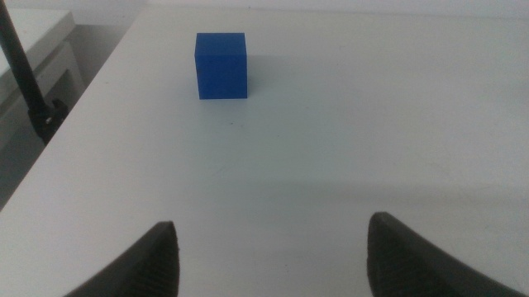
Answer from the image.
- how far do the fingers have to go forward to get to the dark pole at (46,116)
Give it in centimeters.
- ~34.2 centimeters.
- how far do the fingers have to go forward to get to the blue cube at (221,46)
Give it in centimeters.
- ~28.8 centimeters.
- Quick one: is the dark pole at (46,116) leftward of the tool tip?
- Yes.
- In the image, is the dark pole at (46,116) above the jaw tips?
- Yes.
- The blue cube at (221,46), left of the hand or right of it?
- Left.
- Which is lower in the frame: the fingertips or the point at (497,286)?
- The point at (497,286).
